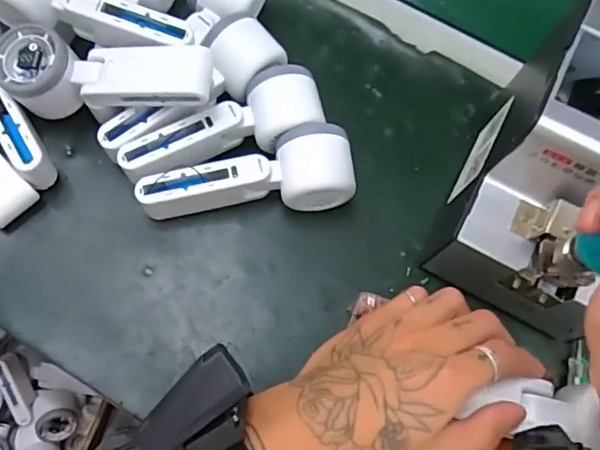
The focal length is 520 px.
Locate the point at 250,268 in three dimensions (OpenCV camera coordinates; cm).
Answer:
(-4.0, 3.5, 41.7)

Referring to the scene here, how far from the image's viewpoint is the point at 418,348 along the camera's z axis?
0.317 meters

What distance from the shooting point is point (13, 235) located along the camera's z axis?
15.94 inches

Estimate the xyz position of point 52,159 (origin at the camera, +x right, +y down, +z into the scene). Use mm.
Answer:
(-205, -55, 424)

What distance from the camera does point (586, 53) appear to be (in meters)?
0.373

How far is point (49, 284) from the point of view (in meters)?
0.400

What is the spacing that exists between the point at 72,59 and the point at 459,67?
1.098 ft

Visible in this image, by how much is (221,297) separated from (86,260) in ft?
0.370

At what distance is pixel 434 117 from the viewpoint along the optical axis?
1.568 ft

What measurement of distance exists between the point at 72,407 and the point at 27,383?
0.246 feet

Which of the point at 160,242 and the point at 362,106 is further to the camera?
the point at 362,106

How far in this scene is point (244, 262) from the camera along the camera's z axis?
1.371 feet

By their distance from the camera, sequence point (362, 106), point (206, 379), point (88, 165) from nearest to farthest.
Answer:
point (206, 379), point (88, 165), point (362, 106)

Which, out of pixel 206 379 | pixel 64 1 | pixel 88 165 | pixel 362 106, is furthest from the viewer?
pixel 362 106

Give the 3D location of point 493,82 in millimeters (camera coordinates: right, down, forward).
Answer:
(175, -130, 489)

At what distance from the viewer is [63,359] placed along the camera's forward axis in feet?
1.263

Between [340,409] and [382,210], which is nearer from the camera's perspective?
[340,409]

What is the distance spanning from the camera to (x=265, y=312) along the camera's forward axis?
16.13 inches

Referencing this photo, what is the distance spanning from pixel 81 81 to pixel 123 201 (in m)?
0.099

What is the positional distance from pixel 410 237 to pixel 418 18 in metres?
0.225

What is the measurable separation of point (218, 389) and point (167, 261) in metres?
0.156

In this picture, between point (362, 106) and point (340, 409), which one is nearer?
point (340, 409)

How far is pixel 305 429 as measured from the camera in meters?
0.304
